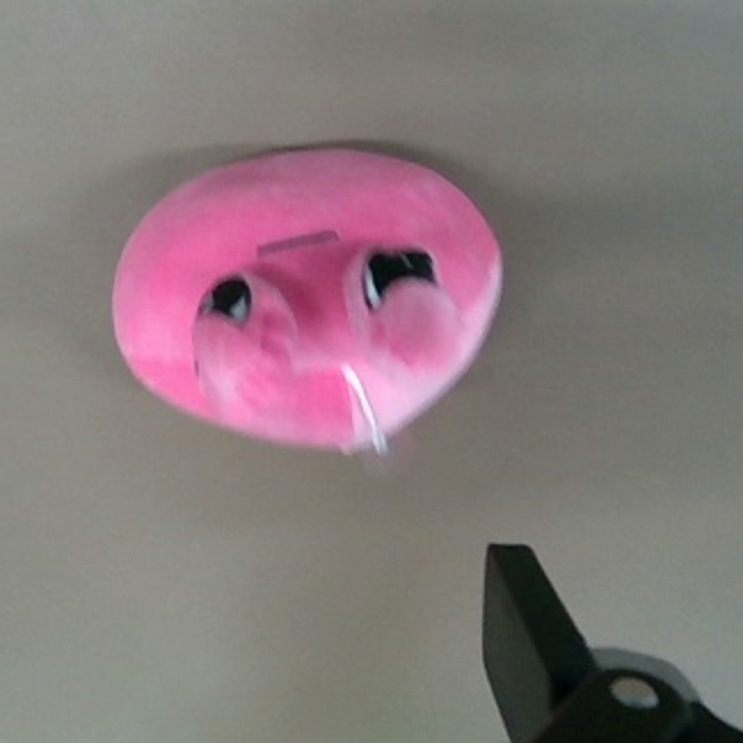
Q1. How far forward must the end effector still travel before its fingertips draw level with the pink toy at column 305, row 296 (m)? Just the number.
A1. 0.199

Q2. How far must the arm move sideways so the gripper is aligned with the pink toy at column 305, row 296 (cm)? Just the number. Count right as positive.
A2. +2.0

